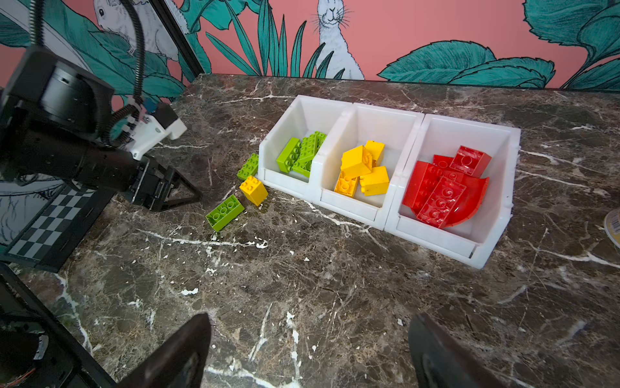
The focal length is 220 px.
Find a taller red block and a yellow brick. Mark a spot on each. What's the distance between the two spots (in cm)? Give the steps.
Taller red block: pixel (470, 162), depth ~ 30.0 cm
Yellow brick: pixel (253, 188), depth ~ 39.1 cm
Difference across the image ~ 32.5 cm
Depth difference = 39.1 - 30.0 = 9.1 cm
Straight-line distance = sqrt(difference across the image**2 + depth difference**2) = sqrt(32.5**2 + 9.1**2) = 33.7 cm
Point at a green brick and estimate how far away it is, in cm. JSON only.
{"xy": [231, 208], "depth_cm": 40.7}
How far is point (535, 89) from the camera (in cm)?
43.4
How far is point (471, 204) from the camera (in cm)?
29.2
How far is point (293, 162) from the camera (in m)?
0.44
